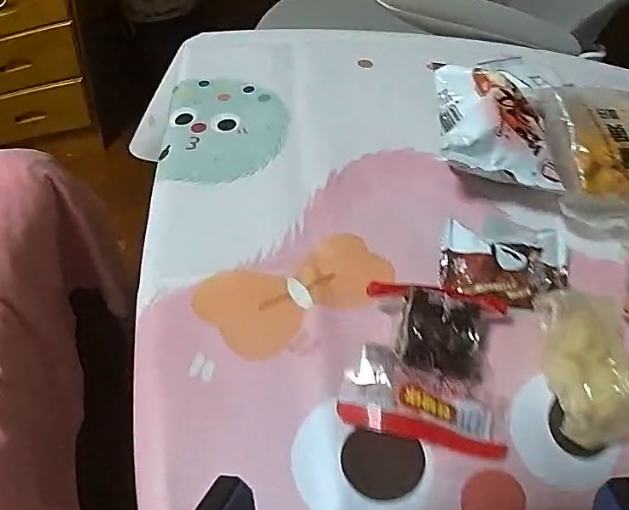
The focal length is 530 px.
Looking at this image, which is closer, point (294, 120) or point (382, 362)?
point (382, 362)

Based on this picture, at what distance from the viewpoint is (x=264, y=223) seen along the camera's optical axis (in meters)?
0.320

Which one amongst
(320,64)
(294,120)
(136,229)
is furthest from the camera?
(136,229)

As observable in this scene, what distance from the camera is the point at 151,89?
1.480 m

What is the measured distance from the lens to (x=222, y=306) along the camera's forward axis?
0.935 ft

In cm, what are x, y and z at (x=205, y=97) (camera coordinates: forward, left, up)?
(39.3, 8.8, 12.3)

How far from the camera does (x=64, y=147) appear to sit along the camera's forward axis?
4.187ft

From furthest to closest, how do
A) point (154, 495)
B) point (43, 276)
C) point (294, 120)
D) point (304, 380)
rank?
1. point (43, 276)
2. point (294, 120)
3. point (304, 380)
4. point (154, 495)

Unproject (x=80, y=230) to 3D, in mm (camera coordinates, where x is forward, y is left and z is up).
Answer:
(604, 289, 39)

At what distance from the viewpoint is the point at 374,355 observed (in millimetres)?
257

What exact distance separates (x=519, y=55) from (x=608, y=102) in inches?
5.88

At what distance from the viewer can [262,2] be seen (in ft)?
4.475

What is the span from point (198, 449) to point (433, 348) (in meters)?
0.126

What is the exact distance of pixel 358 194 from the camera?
33.7cm

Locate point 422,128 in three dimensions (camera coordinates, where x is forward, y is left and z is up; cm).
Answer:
(38.1, -7.8, 9.6)

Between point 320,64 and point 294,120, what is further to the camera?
point 320,64

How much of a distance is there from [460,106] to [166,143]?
8.12 inches

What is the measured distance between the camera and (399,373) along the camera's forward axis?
0.810 ft

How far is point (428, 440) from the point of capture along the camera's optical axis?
9.33 inches

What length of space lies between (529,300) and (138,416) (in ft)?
0.740

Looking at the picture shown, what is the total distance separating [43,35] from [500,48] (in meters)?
1.004

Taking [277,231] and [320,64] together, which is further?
[320,64]

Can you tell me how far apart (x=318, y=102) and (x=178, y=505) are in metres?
0.294
